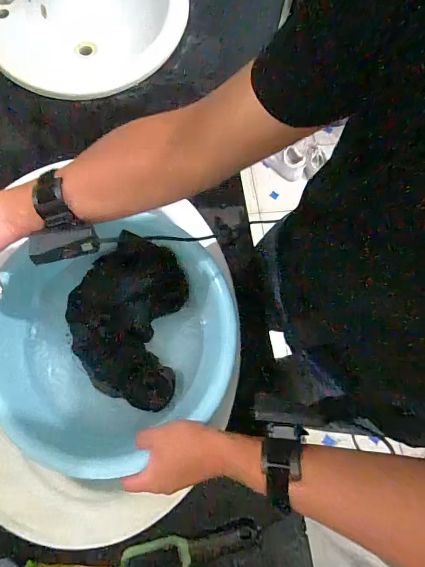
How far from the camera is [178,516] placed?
1.692ft

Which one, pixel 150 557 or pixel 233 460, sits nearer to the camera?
pixel 233 460

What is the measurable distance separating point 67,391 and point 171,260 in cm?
24.9

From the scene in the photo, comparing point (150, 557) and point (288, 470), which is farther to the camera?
point (150, 557)

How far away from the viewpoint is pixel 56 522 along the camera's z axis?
1.549ft

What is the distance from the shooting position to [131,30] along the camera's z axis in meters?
0.850

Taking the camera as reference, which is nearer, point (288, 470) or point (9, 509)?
point (288, 470)

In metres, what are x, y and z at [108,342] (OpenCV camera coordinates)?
(-0.167, 0.086, 0.568)

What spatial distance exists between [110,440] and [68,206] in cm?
31.2

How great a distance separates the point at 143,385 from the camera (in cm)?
55.5

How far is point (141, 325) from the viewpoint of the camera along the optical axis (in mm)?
577

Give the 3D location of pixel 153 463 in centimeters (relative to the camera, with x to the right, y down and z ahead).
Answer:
(-7.1, 19.2, 42.8)

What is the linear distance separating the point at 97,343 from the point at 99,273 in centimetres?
10.8

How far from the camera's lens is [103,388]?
0.549m

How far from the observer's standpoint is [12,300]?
0.517 metres

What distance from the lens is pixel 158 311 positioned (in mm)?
579

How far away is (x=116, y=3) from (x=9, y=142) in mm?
483

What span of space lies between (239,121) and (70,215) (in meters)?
0.197

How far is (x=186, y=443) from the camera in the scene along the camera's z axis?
433 mm

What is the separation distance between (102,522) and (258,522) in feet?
0.654

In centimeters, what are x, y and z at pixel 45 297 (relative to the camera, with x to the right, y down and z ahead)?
(-26.6, 1.9, 54.9)
